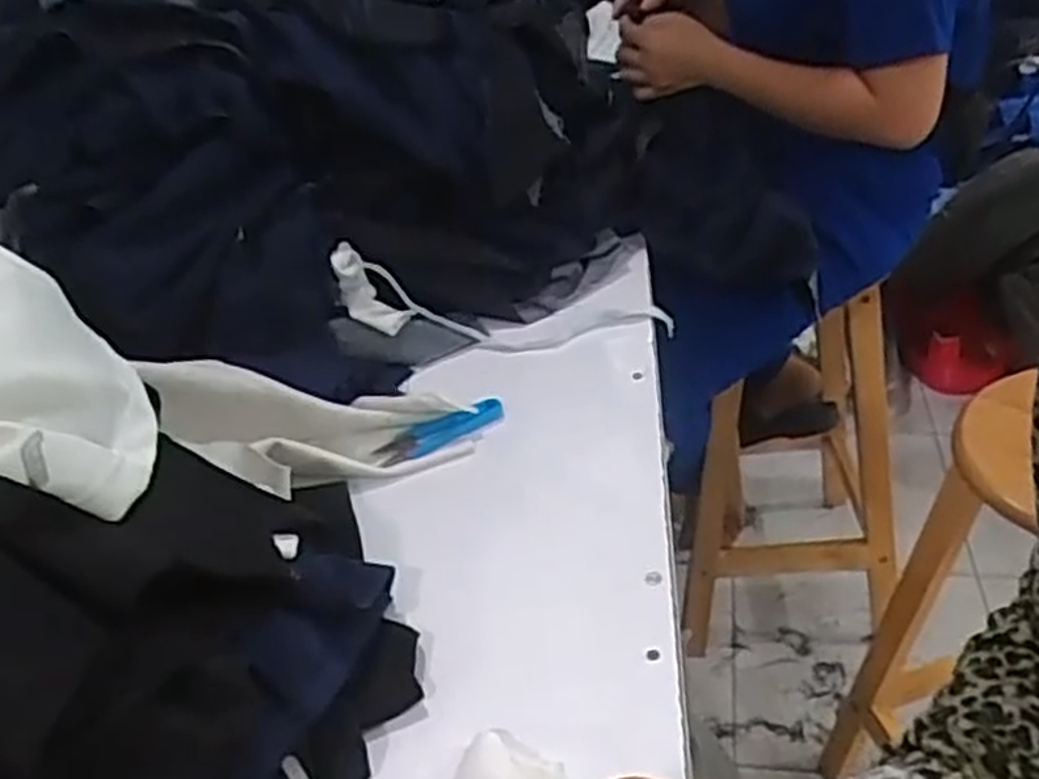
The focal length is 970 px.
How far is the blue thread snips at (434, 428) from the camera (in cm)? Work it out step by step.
Edge pixels: (377, 452), (502, 404)
True size ≈ 11.3 cm
Size in the image = sqrt((502 - 377)^2 + (452 - 404)^2) = 134 px
Depth = focal length * true size / size in the image = 970 * 11.3 / 134 = 81.8 cm
